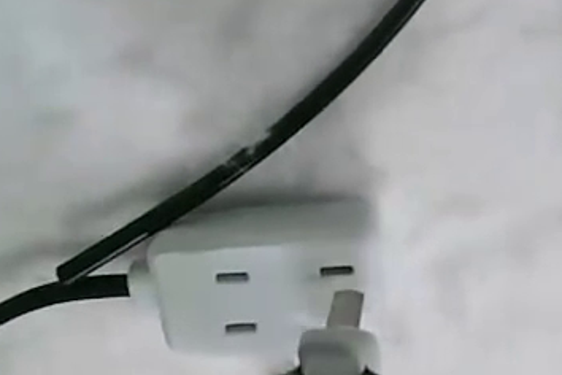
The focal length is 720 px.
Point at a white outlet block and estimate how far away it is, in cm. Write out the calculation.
Pixel: (238, 282)
Endpoints: (132, 289), (371, 276)
Apparent span = sqrt((371 - 132)**2 + (289 - 276)**2) = 239 px
True span ~ 5.8 cm
Depth = focal length * true span / apparent span = 720 * 5.8 / 239 = 17.5 cm
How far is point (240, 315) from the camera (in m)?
0.173
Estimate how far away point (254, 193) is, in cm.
16.8
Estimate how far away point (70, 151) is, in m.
0.162
